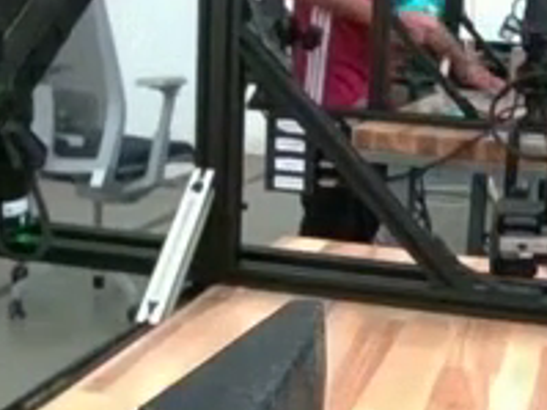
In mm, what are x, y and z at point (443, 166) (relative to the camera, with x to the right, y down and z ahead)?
(344, -77, 1768)

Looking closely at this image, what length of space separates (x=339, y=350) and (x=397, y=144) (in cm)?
120.1

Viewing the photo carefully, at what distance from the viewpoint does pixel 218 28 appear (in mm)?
801

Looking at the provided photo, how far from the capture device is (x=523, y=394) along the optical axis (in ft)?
2.01

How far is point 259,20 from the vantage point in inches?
32.50

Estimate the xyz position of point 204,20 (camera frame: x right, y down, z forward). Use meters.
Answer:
(-0.056, -0.161, 0.804)

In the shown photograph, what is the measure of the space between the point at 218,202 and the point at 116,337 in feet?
0.51

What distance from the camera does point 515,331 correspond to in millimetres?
735

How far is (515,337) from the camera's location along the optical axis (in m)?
0.72

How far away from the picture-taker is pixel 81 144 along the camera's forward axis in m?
3.27

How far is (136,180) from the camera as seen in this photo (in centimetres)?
322.9

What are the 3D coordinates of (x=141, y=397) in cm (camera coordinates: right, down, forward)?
(-8.3, 12.6, 61.0)

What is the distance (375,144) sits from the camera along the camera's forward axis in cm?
186.9

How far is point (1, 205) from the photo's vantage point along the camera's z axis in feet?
3.04
